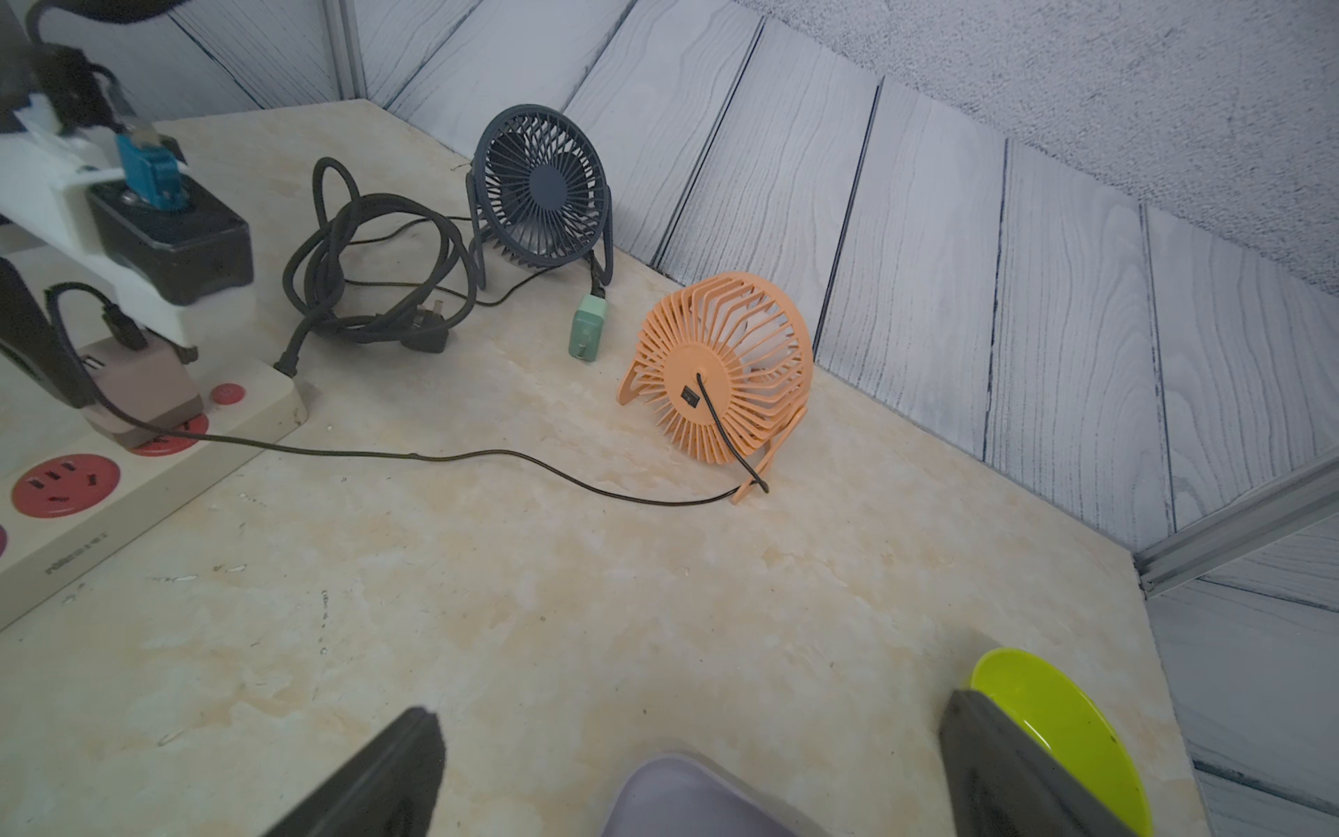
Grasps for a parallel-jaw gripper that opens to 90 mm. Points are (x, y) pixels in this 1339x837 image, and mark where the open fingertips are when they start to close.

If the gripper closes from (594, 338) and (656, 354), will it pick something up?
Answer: No

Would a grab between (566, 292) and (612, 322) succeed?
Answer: No

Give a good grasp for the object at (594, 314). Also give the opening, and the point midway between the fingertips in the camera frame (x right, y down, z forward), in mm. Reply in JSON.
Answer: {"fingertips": [[561, 330], [610, 345]], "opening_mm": 47, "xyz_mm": [-72, -95, 441]}

